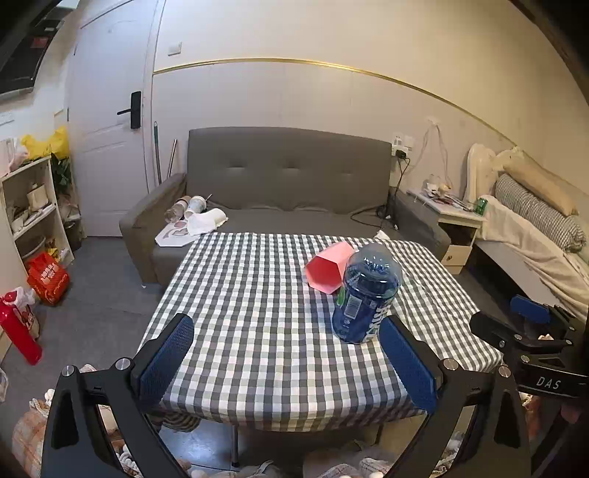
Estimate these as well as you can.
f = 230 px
Input: What's the distance from my viewpoint to the checked table at <258, 313>? It may not be in the frame, in which case answer "N/A".
Output: About 0.316 m.
Input: What's the camera depth reading for the grey sofa at <286, 191>? It may not be in the frame, in which case answer "N/A".
Output: About 1.188 m.
Input: Can you tell me which is farther away, the surface at <215, 256> or the pink cup? It may not be in the frame, in which case answer "N/A".
Output: The surface at <215, 256>.
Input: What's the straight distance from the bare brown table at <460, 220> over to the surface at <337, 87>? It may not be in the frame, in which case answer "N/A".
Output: N/A
Input: Work out whether the surface at <395, 397> or the surface at <319, 304> is the more distant one.
Output: The surface at <319, 304>.
